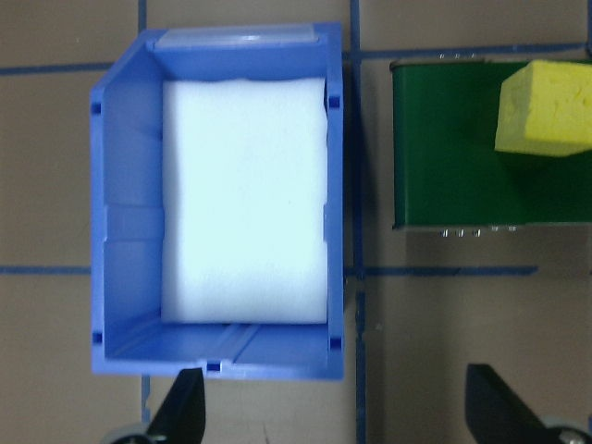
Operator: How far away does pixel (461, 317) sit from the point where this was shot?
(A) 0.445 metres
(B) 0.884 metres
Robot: (A) 0.445 metres
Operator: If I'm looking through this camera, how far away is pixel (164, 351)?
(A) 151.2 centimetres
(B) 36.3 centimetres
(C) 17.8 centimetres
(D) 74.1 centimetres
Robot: (B) 36.3 centimetres
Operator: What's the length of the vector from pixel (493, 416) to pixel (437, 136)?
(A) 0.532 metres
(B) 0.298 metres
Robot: (B) 0.298 metres
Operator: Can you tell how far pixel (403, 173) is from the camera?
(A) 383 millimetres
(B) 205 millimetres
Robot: (A) 383 millimetres
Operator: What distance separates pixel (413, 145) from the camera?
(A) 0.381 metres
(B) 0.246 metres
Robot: (A) 0.381 metres
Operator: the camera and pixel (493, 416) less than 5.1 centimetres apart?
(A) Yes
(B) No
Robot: (B) No
